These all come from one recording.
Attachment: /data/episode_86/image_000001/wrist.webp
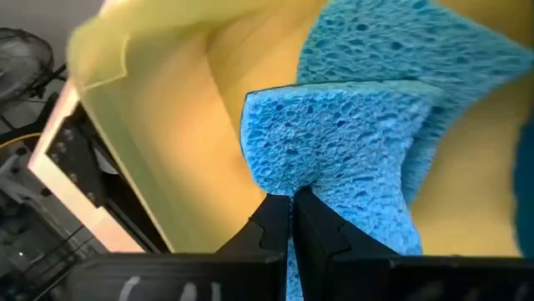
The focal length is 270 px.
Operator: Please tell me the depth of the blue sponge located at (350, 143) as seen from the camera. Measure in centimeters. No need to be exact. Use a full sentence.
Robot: The image puts the blue sponge located at (350, 143) at a depth of 10 centimeters.
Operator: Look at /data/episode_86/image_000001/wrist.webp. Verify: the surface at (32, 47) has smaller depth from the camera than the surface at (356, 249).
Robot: No
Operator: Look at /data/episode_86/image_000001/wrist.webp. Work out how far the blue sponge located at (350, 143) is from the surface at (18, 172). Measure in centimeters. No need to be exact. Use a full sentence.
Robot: The blue sponge located at (350, 143) and the surface at (18, 172) are 301 centimeters apart.
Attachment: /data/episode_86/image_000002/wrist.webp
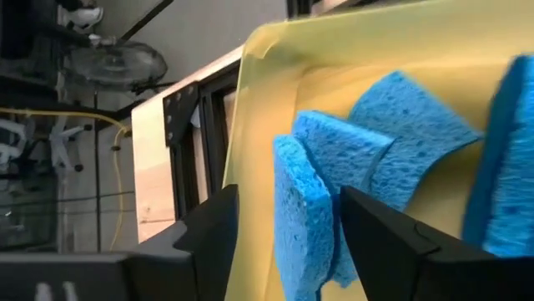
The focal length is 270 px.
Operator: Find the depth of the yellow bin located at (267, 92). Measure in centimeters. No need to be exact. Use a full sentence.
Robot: The estimated depth of the yellow bin located at (267, 92) from the camera is 23 centimeters.
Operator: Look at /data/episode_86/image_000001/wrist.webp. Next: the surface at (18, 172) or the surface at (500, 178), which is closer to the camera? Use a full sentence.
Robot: For the surface at (18, 172) versus the surface at (500, 178), closer to the camera is the surface at (500, 178).
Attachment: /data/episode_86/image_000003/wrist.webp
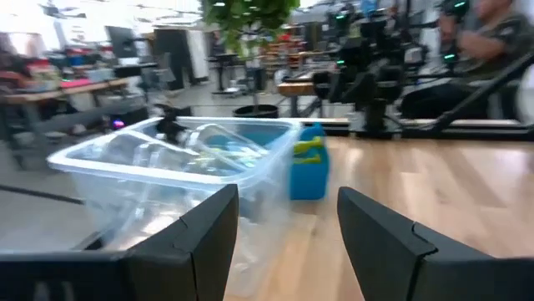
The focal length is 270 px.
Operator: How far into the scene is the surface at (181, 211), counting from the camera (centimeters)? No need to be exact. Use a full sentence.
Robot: As far as I can tell, the surface at (181, 211) is 27 centimeters from the camera.
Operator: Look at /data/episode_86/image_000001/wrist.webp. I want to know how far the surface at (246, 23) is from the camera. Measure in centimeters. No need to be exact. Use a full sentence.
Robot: The range from the camera to the surface at (246, 23) is 13 centimeters.
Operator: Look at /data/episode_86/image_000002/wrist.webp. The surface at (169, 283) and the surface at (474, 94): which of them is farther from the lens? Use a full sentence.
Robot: As for the surface at (169, 283) and the surface at (474, 94), the farther away is the surface at (474, 94).
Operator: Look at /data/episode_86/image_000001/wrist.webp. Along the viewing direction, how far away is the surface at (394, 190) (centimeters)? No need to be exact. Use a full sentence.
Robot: From where the picture was taken, the surface at (394, 190) is about 10 centimeters away.
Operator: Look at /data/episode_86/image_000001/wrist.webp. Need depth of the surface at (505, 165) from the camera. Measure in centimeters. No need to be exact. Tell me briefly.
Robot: The depth of the surface at (505, 165) is 11 centimeters.
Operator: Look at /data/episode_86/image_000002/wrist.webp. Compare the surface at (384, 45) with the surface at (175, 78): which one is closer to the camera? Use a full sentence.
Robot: Of the surface at (384, 45) and the surface at (175, 78), the camera is closer to the surface at (384, 45).
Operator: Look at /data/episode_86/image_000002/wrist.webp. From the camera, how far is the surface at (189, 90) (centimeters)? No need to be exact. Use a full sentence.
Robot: As far as I can tell, the surface at (189, 90) is 29 centimeters from the camera.
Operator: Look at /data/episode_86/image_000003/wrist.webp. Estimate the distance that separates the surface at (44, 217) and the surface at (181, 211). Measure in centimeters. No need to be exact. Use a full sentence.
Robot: A string stretched from the surface at (44, 217) to the surface at (181, 211) would measure 227 centimeters.
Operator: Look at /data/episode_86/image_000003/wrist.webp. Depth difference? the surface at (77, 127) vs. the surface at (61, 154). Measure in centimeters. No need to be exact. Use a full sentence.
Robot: The extra depth of the surface at (77, 127) over the surface at (61, 154) is 264 centimeters.
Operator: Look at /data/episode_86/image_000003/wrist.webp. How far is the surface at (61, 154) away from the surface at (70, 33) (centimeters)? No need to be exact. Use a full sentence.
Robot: The vector from the surface at (61, 154) to the surface at (70, 33) has a length of 405 centimeters.
